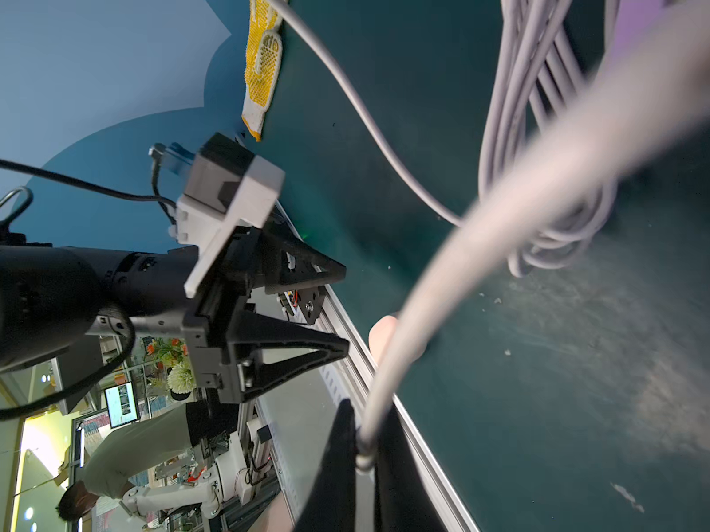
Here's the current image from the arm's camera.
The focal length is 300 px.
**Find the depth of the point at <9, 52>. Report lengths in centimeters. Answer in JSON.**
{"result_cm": 39.7}

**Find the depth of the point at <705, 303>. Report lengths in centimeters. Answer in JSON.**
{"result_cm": 11.7}

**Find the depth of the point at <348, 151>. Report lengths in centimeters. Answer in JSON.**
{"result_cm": 29.2}

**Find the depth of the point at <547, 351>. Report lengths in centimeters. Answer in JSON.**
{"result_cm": 17.2}

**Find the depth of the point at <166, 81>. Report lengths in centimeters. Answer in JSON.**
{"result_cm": 49.8}

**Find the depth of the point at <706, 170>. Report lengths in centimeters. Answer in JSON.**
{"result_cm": 10.9}

